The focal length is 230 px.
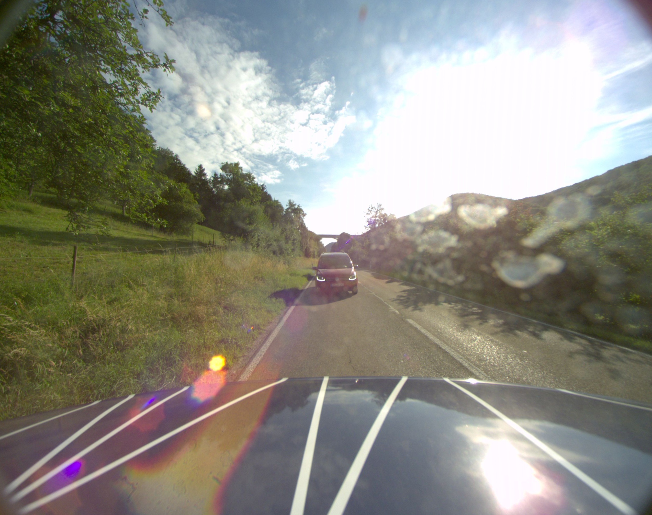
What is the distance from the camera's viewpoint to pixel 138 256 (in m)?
12.4

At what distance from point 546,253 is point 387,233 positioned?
39906 millimetres

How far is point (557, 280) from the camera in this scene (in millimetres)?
7818

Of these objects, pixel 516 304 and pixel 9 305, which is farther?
pixel 516 304

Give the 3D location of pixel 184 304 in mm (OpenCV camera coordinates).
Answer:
(-4034, 1344, 6621)

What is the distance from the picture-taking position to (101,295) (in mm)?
5908

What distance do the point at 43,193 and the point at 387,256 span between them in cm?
3598

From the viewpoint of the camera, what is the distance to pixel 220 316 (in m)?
5.89

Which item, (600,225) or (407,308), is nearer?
(407,308)

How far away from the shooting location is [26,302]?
14.6 feet

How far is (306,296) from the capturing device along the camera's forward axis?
10.1 metres

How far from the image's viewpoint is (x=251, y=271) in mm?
12505

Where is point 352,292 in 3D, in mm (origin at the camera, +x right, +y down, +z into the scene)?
(1097, 1407, 9456)

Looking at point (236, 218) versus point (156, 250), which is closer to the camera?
point (156, 250)

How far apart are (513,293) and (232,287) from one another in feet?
36.5

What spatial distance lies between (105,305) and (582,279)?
14169 mm

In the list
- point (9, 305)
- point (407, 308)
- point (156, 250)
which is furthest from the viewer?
point (156, 250)

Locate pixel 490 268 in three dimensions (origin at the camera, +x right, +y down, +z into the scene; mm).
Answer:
(7767, 535, 10957)

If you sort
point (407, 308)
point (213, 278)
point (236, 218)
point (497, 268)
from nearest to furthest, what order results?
point (407, 308)
point (213, 278)
point (497, 268)
point (236, 218)

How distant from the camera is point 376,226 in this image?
47.1m

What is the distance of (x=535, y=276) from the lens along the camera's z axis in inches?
374

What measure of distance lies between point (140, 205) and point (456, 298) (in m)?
10.0

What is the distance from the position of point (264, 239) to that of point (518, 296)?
63.3 ft
